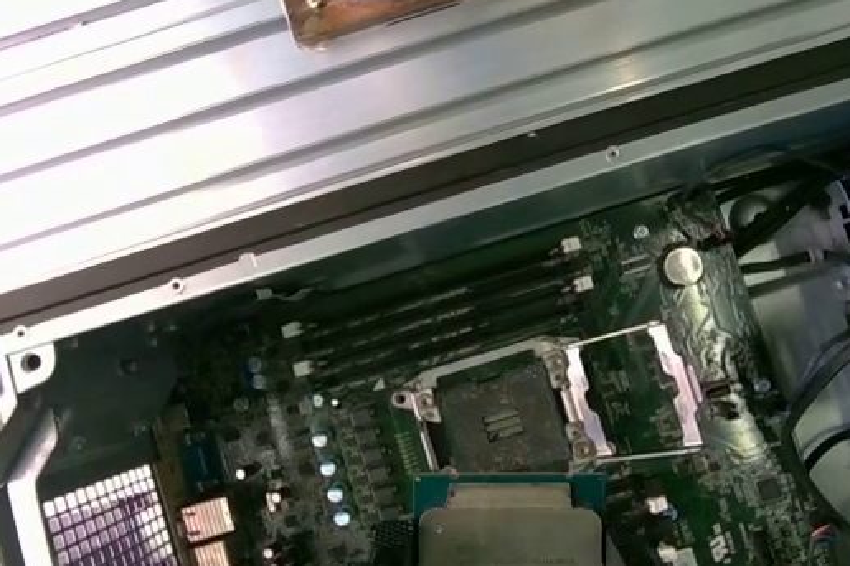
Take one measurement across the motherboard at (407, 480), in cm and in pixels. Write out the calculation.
Actual span: about 30.3 cm
Edge pixels: (183, 532), (778, 395)
Span in the image = sqrt((778 - 183)^2 + (532 - 395)^2) = 611 px
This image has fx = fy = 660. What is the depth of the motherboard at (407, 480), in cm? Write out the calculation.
Distance from the camera = focal length * actual span / span in the image = 660 * 30.3 / 611 = 32.7 cm
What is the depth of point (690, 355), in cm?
34.0
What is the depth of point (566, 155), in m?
0.196
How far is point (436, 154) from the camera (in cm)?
37.6
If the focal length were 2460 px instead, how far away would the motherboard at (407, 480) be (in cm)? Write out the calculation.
Distance from the camera = focal length * actual span / span in the image = 2460 * 30.3 / 611 = 122.0 cm
